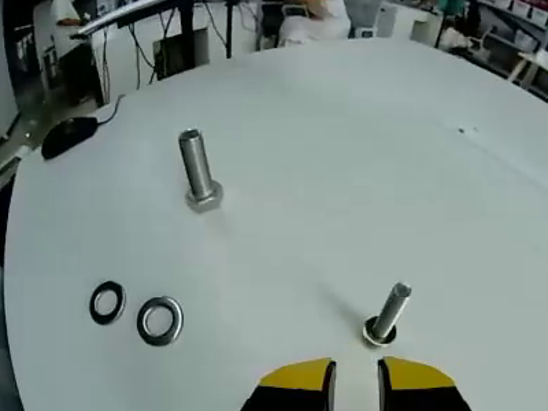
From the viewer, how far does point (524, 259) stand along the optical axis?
0.181 meters

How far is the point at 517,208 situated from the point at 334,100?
280 millimetres

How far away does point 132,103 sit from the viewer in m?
0.447

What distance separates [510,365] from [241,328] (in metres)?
0.182

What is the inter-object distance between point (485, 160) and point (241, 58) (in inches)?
20.10

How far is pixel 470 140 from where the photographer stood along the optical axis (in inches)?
12.71

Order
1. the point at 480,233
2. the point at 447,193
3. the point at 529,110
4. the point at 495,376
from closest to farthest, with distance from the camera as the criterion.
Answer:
the point at 495,376 → the point at 480,233 → the point at 447,193 → the point at 529,110

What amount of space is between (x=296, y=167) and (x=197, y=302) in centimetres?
15.6

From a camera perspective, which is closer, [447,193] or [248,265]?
[248,265]

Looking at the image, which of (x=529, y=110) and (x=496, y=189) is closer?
(x=496, y=189)

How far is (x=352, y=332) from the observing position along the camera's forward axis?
6.32 inches

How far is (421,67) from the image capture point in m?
0.558

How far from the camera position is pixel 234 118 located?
1.187 ft

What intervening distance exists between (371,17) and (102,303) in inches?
102.21

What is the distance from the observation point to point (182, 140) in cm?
20.5

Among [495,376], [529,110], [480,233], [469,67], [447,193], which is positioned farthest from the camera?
[469,67]

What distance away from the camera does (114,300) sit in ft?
0.610

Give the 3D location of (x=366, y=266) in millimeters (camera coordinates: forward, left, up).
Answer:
(194, -64, -43)

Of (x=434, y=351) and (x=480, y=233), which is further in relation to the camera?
(x=480, y=233)

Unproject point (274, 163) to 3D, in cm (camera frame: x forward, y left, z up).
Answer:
(28.6, 0.0, 4.1)

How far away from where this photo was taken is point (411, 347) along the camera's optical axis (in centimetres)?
14.8

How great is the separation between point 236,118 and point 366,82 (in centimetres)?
24.4

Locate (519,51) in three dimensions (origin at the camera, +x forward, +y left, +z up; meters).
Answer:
(2.905, -3.638, 2.674)
